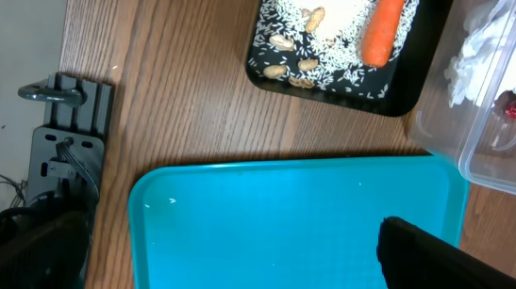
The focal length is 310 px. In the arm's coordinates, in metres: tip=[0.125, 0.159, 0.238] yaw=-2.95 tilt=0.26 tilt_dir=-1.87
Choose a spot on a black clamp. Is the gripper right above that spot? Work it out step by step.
Black clamp: at (74, 129)
Where the gripper would land: (205, 99)
Gap right in the image ≈ -0.133 m
Gap up in the image ≈ -0.026 m
Image right, in the arm's axes = (cos(yaw), sin(yaw)) = (cos(-2.95), sin(-2.95)) = (-0.982, -0.190)
Image up, in the arm's axes = (-sin(yaw), cos(yaw)) = (0.190, -0.982)
Move = gap right * image right + gap up * image up = -0.133 * (-0.982, -0.190) + (-0.026) * (0.190, -0.982) = (0.126, 0.051) m
Goal = tip + move = (0.125, 0.159) + (0.126, 0.051) = (0.251, 0.210) m
Distance to move = sqrt(0.126^2 + 0.051^2) = 0.136 m
Lined up (within 0.02 m)? 0.136 >= 0.02, so no
